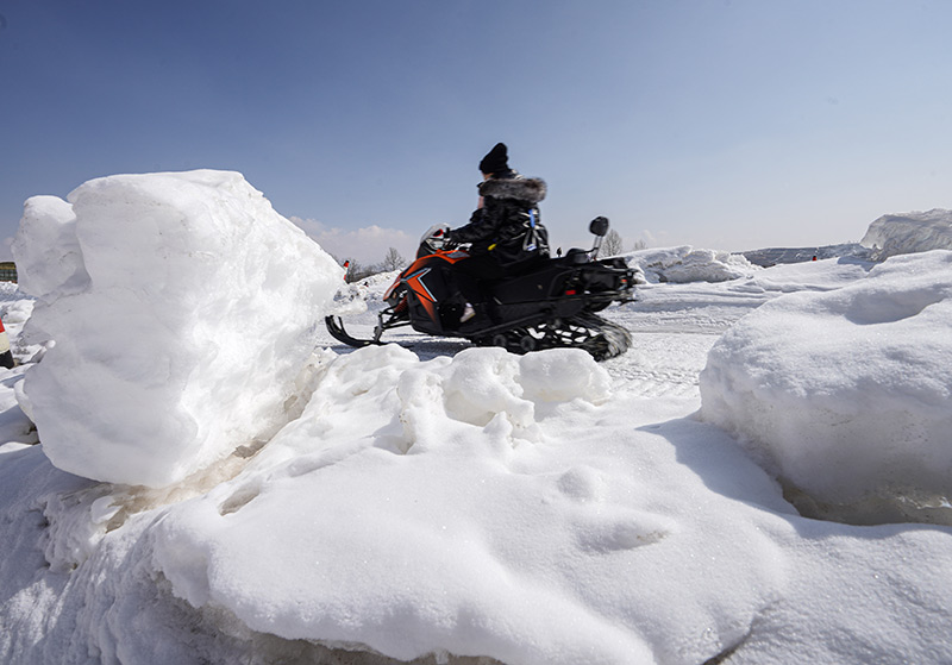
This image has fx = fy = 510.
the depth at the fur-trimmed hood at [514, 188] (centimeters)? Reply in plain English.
The z-distance from the camera to the fur-trimmed hood at [514, 188] is 436.6 cm.
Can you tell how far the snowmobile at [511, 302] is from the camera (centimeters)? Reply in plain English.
The snowmobile at [511, 302] appears at a camera distance of 442.3 cm.
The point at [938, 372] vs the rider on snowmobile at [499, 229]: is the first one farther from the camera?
No
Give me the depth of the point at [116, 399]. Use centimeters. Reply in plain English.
In camera coordinates, the point at [116, 399] has a depth of 210.7 cm.
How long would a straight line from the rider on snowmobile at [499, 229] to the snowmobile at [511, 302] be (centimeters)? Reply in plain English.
In the real scene, the rider on snowmobile at [499, 229] and the snowmobile at [511, 302] are separated by 64.4 cm, point to point.
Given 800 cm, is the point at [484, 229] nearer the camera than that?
Yes
